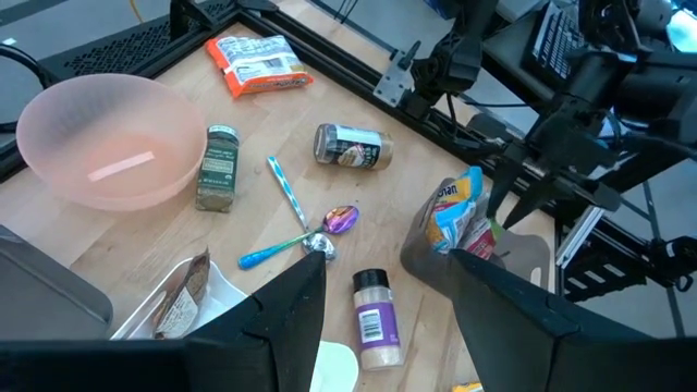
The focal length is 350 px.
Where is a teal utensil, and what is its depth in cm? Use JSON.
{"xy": [342, 217], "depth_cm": 48.3}
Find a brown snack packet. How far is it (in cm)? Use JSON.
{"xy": [178, 309], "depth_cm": 28.6}
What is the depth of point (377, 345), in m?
0.387
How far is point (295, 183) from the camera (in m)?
0.508
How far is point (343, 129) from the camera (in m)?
0.518
